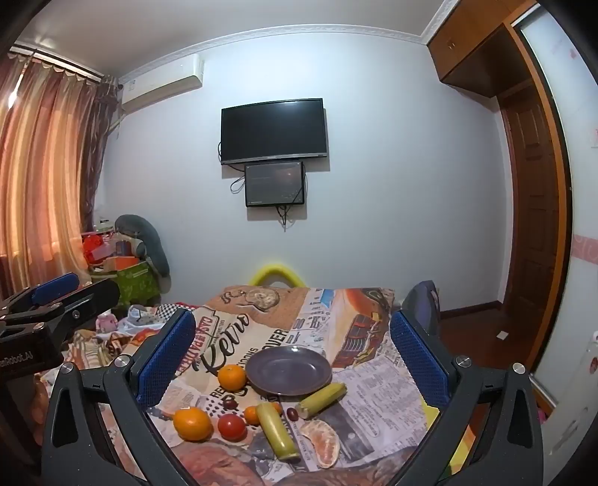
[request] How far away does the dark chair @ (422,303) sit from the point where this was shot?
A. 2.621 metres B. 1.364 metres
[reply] B
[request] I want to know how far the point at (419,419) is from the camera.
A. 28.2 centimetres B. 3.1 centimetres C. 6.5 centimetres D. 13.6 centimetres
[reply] A
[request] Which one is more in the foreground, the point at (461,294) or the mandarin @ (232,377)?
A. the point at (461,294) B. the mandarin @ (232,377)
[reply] B
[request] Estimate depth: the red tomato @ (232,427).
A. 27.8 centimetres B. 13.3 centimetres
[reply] A
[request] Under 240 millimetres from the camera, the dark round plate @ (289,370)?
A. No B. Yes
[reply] A
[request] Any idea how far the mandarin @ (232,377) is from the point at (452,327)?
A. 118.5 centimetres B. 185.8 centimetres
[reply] B
